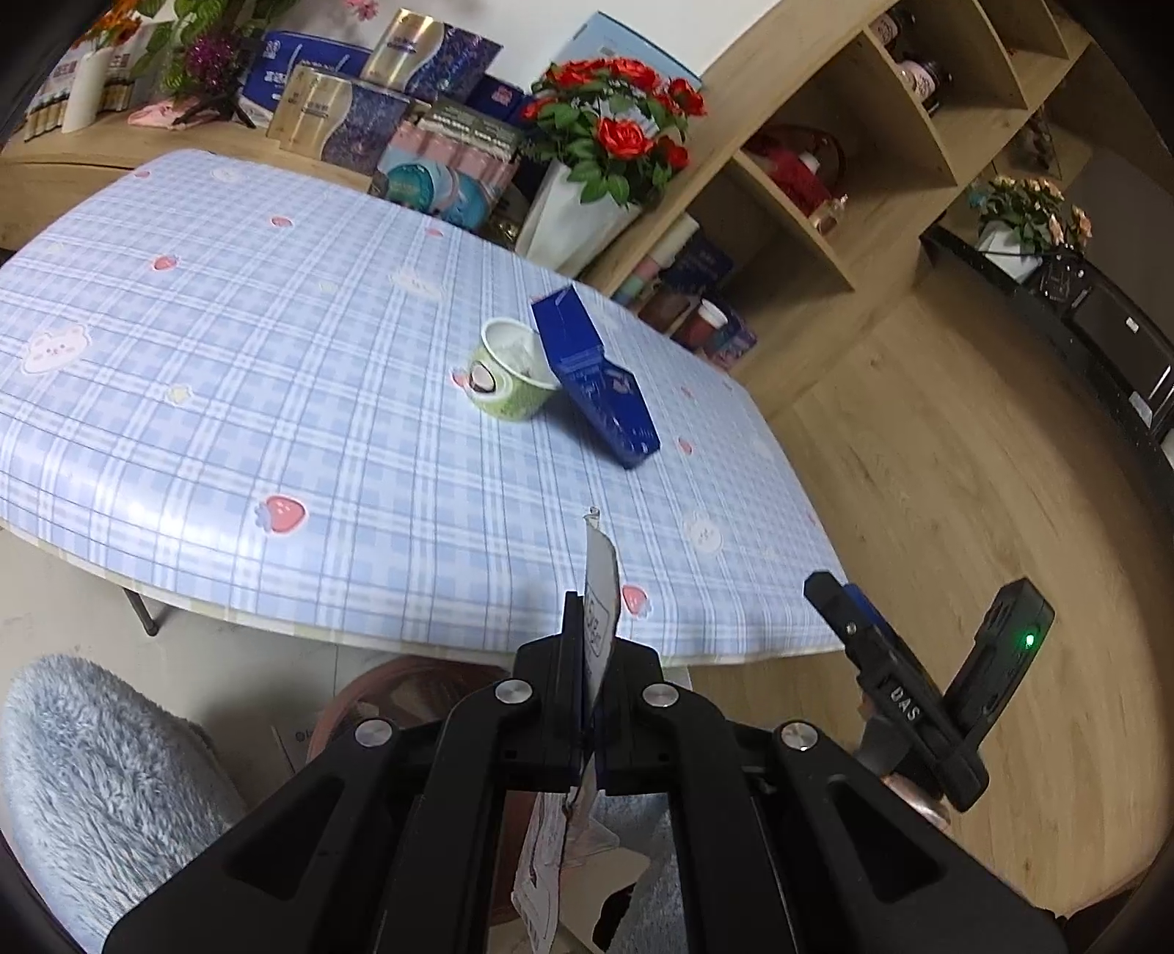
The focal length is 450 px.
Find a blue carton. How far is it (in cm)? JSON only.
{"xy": [585, 372], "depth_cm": 33.4}
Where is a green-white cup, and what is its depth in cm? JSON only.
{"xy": [511, 379], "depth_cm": 33.8}
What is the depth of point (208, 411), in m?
0.208
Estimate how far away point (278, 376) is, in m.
0.258
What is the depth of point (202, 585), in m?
0.171
